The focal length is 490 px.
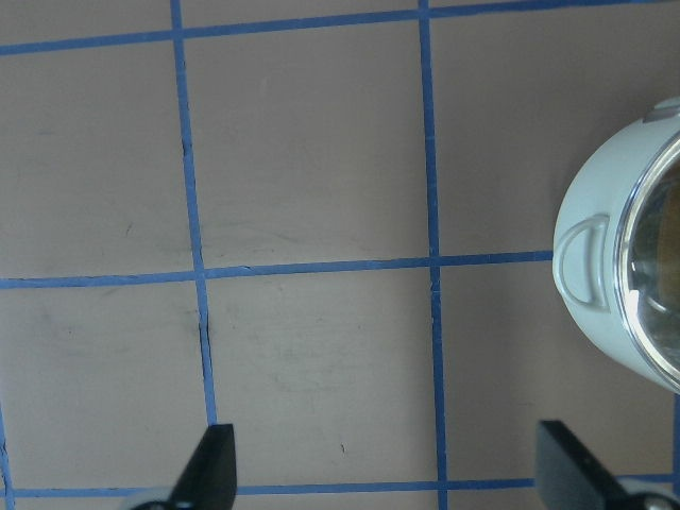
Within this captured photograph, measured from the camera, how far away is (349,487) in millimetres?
517

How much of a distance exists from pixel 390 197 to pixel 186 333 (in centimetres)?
25.2

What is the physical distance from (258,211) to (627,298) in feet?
1.08

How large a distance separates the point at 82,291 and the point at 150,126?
0.18 meters

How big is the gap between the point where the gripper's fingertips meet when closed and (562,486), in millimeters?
56

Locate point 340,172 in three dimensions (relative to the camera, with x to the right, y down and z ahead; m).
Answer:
(-0.004, -0.080, 0.483)

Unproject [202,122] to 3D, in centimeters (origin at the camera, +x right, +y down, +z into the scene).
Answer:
(-14.1, -13.0, 48.6)

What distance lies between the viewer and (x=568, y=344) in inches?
19.22

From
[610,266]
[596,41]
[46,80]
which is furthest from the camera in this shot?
[46,80]

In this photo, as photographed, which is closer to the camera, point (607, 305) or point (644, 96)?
point (607, 305)

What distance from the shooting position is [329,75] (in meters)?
0.47

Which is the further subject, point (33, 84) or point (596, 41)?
point (33, 84)

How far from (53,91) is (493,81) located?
0.43 meters

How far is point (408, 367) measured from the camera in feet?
1.64

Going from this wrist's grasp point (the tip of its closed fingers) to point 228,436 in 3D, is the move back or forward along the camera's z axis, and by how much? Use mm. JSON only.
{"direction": "back", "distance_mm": 20}

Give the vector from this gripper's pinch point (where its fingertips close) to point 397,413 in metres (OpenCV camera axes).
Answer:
(0.043, 0.106, 0.345)

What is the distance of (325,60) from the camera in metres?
0.47

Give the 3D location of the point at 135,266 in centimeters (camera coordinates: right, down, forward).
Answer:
(-21.5, 1.2, 50.6)

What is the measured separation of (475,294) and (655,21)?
30.3 cm

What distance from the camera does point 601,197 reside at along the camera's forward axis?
37.8cm

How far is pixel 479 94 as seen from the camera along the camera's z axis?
468 millimetres

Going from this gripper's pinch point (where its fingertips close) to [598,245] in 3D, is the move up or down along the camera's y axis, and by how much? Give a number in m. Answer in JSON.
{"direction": "up", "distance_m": 0.064}

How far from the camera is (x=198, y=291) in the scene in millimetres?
505

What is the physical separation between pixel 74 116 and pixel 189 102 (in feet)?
0.39

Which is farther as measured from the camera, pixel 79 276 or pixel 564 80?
pixel 79 276

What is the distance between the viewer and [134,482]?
53.1cm

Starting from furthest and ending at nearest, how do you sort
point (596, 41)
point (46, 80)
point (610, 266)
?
1. point (46, 80)
2. point (596, 41)
3. point (610, 266)
